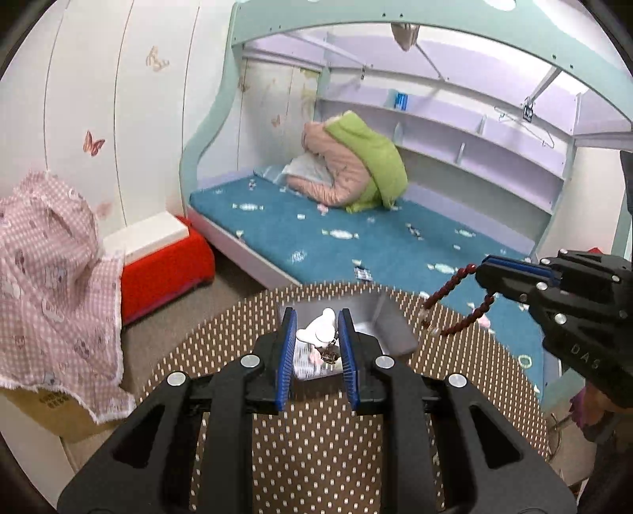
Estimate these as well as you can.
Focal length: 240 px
**Judging by depth only, is pixel 240,309 nearer to the viewer than the blue mattress at 376,241?
a. Yes
b. No**
a.

**I'd like to know which is nearer the camera: the grey metal box at 390,320 or the small white bear-shaped charm at 319,331.
a. the small white bear-shaped charm
b. the grey metal box**
a.

**Range to the red stool at 162,269?
a. 367 centimetres
b. 191 centimetres
c. 708 centimetres
d. 99 centimetres**
d.

**Which is the closer of the two, the brown polka-dot table at 317,443 or pixel 173,331?
a. the brown polka-dot table at 317,443
b. pixel 173,331**
a.

